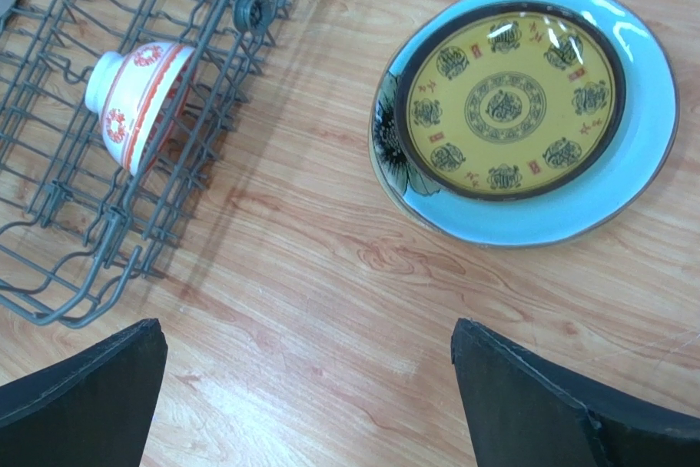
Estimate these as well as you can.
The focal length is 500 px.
Prompt: L/R offset to the stacked plates @ <510, 105> from the tips?
[a] right by 145 mm
[b] left by 145 mm
Response: a

Prompt: if the hand moves 320 mm straight ahead, does it still fall short of the stacked plates @ <510, 105>
[a] Yes
[b] No
Response: b

